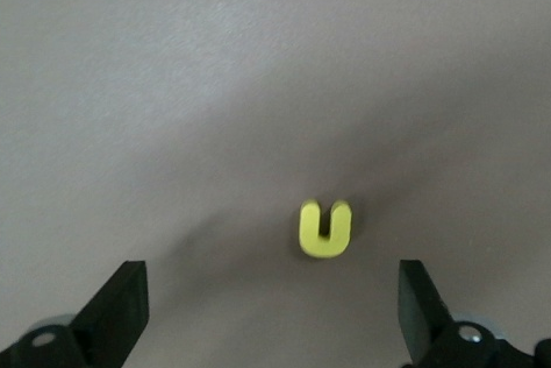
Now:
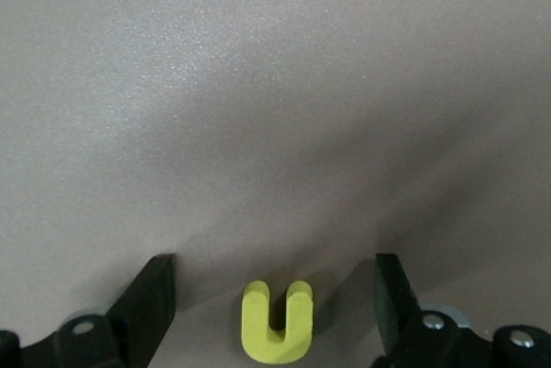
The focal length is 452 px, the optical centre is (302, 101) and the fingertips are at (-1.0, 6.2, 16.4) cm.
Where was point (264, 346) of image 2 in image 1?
[315, 243]
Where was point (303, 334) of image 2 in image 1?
[343, 237]
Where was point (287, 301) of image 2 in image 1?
[332, 213]
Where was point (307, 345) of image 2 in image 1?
[346, 244]
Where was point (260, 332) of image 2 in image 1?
[313, 233]
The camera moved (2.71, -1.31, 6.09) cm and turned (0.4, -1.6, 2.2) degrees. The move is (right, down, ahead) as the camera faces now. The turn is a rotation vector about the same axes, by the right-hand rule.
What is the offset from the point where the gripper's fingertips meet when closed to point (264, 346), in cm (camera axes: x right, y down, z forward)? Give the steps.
In image 1: (315, 243)
Lens distortion: small
Without the rotation = (315, 243) rotated by (-0.4, 1.6, -2.2) degrees = (333, 246)
Disparity in y = 246 - 346 = -100 px
Pixels from centre = 246 - 101 = 145 px
Depth = (focal length × move down - pixels from centre × move ahead) / disparity = (452 × (-1.31) - 145 × 6.09) / (-100) = (-592.12 - 883.05) / (-100) = -1475.17 / (-100) = 14.8 cm
Right of the camera = (x - centre x) × depth / focal length = (264 - 302) × 14.8 / 452 = -1.2 cm
Down from the camera = (y - centre y) × depth / focal length = (346 - 101) × 14.8 / 452 = 8.0 cm
Offset = (right, down, depth) - fingertips = (-1.2, 8.0, 14.8) - (-1.0, 6.2, 16.4) = (-0.2, 1.8, -1.6) cm
Is that point where the fingertips would close? maybe
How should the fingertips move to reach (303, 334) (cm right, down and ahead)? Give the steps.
In image 1: (343, 237)
Lens distortion: small
Without the rotation = (343, 237) rotated by (-0.4, 1.6, -2.2) degrees = (361, 239)
Disparity in y = 239 - 334 = -95 px
Pixels from centre = 239 - 101 = 138 px
Depth = (focal length × move down - pixels from centre × move ahead) / disparity = (452 × (-1.31) - 138 × 6.09) / (-95) = (-592.12 - 840.42) / (-95) = -1432.54 / (-95) = 15.1 cm
Right of the camera = (x - centre x) × depth / focal length = (303 - 302) × 15.1 / 452 = 0.0 cm
Down from the camera = (y - centre y) × depth / focal length = (334 - 101) × 15.1 / 452 = 7.8 cm
Offset = (right, down, depth) - fingertips = (0.0, 7.8, 15.1) - (-1.0, 6.2, 16.4) = (1.0, 1.6, -1.3) cm
Is that point where the fingertips would close? maybe
